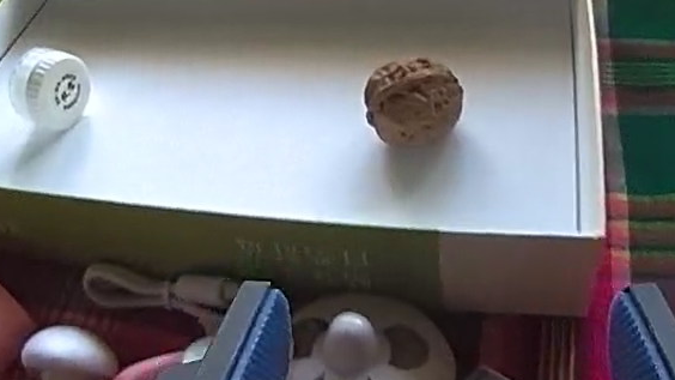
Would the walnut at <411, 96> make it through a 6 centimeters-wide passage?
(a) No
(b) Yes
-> b
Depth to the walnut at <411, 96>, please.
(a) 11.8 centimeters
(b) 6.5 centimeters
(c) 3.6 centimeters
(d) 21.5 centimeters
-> d
